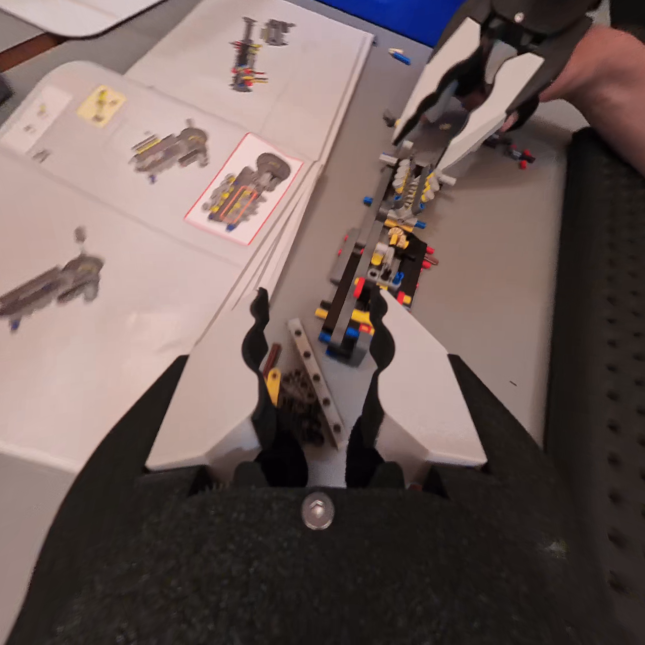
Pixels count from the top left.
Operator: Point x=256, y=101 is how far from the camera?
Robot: The depth is 25.9 centimetres.
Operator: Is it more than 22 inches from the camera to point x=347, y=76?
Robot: no
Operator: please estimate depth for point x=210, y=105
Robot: I'd estimate 24.6 centimetres.
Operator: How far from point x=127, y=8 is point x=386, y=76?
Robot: Close to 28.3 centimetres.
